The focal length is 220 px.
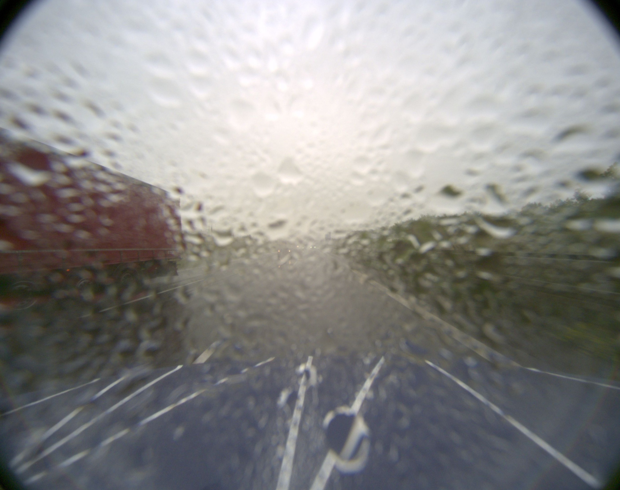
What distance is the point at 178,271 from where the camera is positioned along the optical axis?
9920mm

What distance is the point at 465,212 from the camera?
60.3m

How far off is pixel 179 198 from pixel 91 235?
4.24 meters

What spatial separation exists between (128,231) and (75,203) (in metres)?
1.67

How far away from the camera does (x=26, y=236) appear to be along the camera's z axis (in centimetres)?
465

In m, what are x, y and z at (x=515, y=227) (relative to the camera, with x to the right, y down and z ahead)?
(41.46, -4.12, 44.26)

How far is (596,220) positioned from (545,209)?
1793 centimetres

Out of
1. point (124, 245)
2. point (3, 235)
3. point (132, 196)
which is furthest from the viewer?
point (132, 196)

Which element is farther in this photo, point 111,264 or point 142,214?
point 142,214

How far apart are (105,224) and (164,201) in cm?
296

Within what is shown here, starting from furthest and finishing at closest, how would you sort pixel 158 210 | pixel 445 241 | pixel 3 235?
pixel 445 241 > pixel 158 210 > pixel 3 235

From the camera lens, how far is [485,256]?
9734mm

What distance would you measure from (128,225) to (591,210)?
198 ft

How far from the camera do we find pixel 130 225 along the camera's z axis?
7.33 m

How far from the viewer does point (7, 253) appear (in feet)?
14.2

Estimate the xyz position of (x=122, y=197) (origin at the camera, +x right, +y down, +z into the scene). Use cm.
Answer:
(-611, -160, 705)

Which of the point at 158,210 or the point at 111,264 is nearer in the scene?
the point at 111,264

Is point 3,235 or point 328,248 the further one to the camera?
point 328,248

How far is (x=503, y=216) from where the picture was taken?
47581 millimetres

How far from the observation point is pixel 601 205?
35.7 m

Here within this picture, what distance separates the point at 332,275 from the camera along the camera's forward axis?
1132cm

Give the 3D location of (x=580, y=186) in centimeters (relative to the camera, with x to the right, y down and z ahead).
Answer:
(7030, -1578, 5692)

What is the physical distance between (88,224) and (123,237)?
1.15 m
